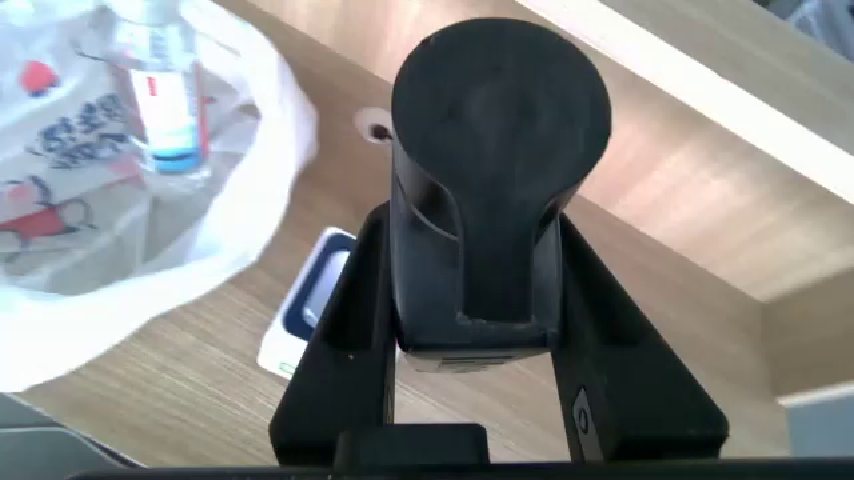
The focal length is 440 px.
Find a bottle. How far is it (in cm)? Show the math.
Location: (152, 58)
Edges: (122, 101), (200, 87)
Span in pixels = sqrt((200 - 122)^2 + (101 - 87)^2) = 79 px
Physical span: about 5.2 cm
Depth = focal length * physical span / span in pixels = 440 * 5.2 / 79 = 29.0 cm
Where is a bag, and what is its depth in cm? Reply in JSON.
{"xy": [111, 247], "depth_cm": 34.0}
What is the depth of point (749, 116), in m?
0.264
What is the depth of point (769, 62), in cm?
29.7
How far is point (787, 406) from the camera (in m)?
0.515
